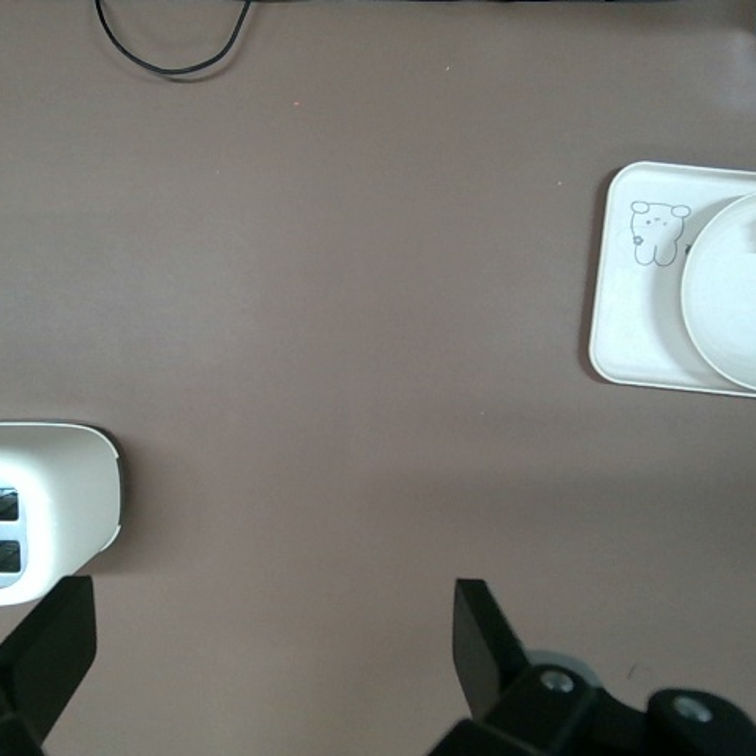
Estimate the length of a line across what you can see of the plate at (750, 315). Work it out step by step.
True span ≈ 19.0 cm
Edge pixels: (745, 196), (745, 386)
Span in the image = 386 - 196 = 190 px
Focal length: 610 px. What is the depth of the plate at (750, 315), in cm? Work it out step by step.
Distance = focal length * true span / span in the image = 610 * 19.0 / 190 = 61.0 cm
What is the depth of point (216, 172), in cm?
62.0
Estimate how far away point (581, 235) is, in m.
0.618
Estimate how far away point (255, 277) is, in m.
0.625
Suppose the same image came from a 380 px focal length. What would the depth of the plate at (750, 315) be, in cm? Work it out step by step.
Distance = focal length * true span / span in the image = 380 * 19.0 / 190 = 38.0 cm
